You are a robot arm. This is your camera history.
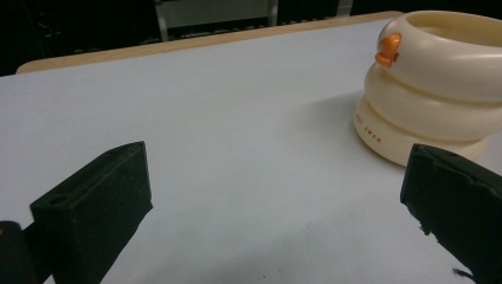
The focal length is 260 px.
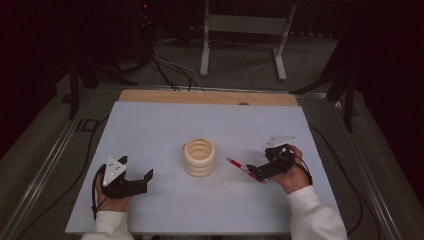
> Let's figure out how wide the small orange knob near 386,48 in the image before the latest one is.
About 13 mm.
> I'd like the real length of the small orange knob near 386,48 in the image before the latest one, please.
Best guess, 22 mm.
